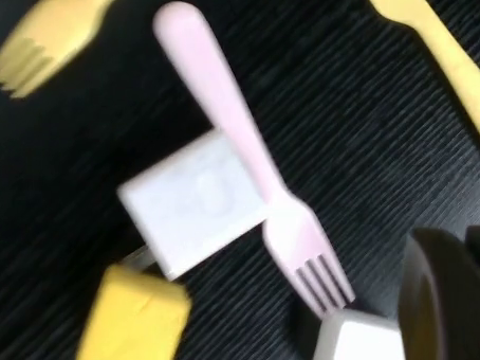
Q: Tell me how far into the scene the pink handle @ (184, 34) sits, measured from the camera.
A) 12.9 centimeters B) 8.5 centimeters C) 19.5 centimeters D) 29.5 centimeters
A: D
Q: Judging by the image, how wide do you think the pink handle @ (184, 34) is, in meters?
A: 0.019 meters.
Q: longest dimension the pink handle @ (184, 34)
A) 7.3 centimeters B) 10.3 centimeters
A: B
